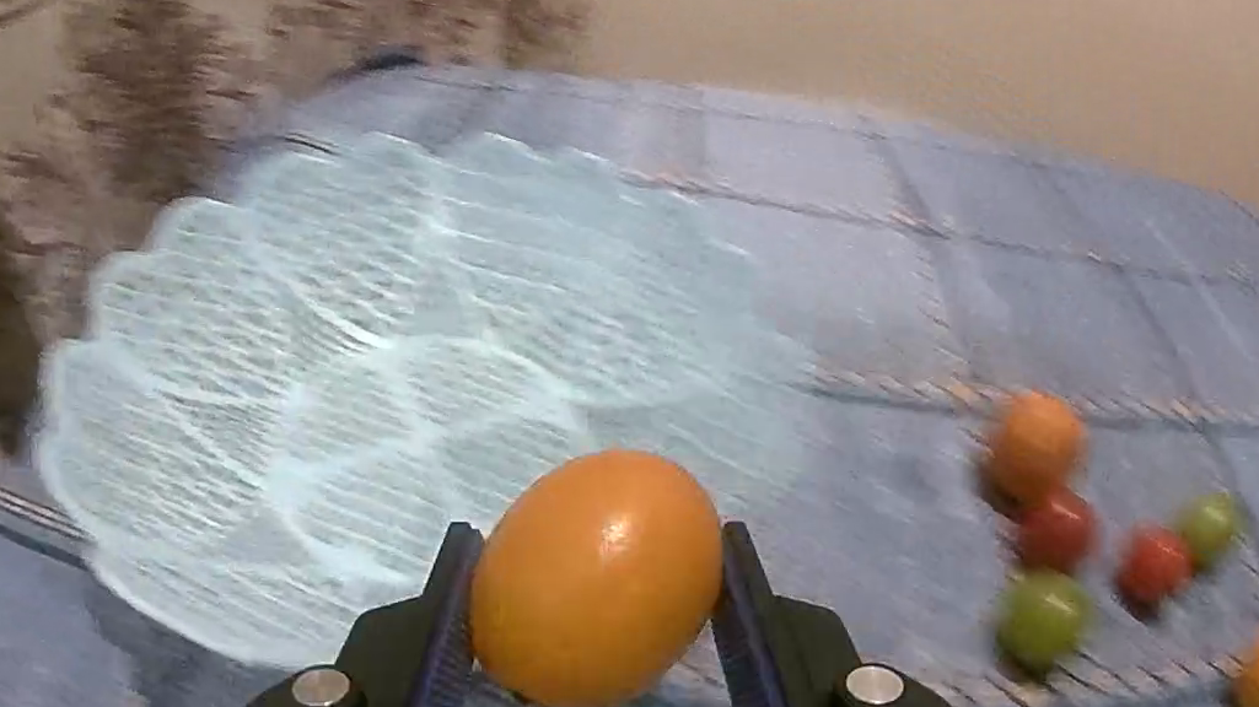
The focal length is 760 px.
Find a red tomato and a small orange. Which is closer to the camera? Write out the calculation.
Red tomato: pixel (1060, 529), depth: about 20.6 cm
Small orange: pixel (596, 584), depth: about 9.8 cm
Compare the depths: 9.8 < 20.6
Closer: small orange
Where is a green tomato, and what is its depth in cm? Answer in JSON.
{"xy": [1045, 606], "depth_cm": 18.2}
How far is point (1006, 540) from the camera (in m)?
0.228
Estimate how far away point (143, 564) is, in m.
0.156
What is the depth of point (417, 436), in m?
0.241
